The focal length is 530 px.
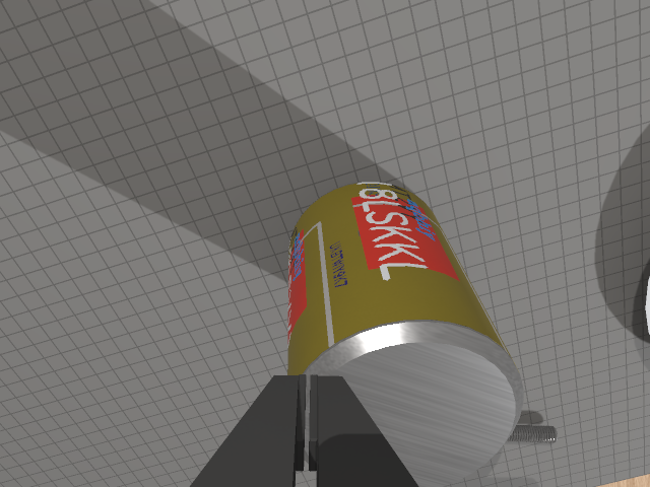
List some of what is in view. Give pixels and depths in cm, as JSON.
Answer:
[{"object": "can", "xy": [399, 330], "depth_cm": 14.6}]

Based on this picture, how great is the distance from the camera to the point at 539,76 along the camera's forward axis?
0.725 ft

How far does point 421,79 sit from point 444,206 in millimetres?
61

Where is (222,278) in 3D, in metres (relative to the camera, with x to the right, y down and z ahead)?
(-0.051, 0.017, 0.261)

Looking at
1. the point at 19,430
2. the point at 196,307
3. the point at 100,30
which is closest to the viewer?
the point at 100,30

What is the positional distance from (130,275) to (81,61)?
10.1 centimetres

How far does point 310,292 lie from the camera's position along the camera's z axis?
0.599 feet

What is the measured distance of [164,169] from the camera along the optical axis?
0.760ft

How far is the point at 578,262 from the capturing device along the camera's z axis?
268mm

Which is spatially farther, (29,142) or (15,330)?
(15,330)

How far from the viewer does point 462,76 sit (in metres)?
0.219

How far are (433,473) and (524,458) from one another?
203mm

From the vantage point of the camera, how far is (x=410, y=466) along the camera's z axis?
17.0 centimetres

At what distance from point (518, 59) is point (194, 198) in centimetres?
15.1

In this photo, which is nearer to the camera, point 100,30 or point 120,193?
point 100,30

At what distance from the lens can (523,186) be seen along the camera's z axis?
0.245 metres

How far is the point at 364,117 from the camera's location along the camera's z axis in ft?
0.739

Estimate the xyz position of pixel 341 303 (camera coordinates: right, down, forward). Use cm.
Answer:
(0.5, 1.9, 16.3)
